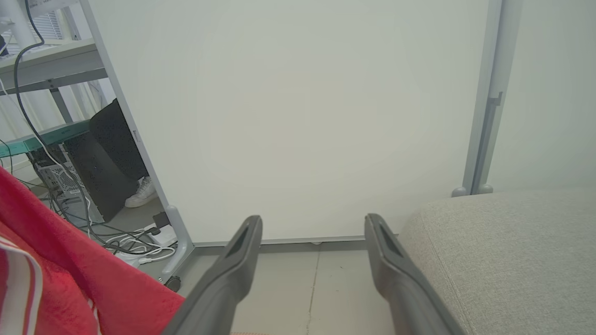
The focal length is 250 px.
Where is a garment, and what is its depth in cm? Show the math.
Pixel: (109, 128)
Endpoints: (101, 110), (131, 178)
Size in pixels = sqrt((131 - 101)^2 + (178 - 110)^2) = 74 px
Physical size: about 38.8 cm
Distance from the camera = focal length * physical size / size in pixels = 250 * 38.8 / 74 = 131.1 cm
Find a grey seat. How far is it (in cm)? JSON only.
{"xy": [527, 256], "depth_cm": 32.3}
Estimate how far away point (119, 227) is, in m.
1.311
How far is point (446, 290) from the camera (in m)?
0.337
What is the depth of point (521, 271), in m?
0.305
